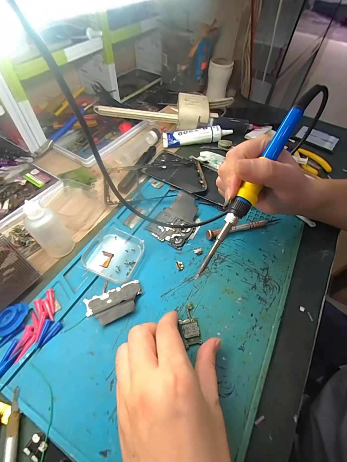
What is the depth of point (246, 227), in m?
0.310
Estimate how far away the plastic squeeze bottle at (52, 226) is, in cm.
25.9
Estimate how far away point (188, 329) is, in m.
0.236
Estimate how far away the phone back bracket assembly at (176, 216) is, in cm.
31.6
